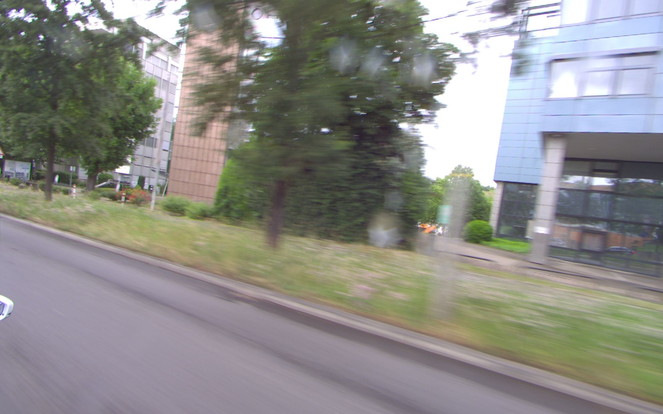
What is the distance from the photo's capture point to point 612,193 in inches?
780

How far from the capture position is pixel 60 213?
10612 millimetres

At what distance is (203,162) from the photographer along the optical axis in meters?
35.6

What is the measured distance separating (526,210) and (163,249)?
118ft

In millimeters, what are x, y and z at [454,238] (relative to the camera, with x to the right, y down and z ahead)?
(1732, 310, 4849)

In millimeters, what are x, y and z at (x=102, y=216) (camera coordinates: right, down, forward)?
(-6991, 7, 10350)

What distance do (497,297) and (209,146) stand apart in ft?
115

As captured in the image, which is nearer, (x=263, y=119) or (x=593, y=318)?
(x=593, y=318)

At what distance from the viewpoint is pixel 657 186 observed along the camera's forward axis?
1878 cm

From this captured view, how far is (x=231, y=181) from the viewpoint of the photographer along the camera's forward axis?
56.7 ft

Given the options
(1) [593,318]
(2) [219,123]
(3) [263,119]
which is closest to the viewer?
(1) [593,318]

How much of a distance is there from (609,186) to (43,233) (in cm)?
3009

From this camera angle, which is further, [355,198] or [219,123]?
[355,198]

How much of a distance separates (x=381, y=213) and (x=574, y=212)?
1502 cm

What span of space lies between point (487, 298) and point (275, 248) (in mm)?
4393

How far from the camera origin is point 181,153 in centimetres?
3607

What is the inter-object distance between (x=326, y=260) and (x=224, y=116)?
369 centimetres

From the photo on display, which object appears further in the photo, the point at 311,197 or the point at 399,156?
the point at 311,197

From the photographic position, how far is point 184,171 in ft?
118

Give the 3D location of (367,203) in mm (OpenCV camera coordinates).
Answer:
(1337, -473, 13171)

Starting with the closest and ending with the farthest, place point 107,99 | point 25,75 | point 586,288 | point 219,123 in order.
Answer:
point 219,123
point 586,288
point 25,75
point 107,99

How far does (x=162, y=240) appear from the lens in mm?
8540

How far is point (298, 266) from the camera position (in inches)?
247
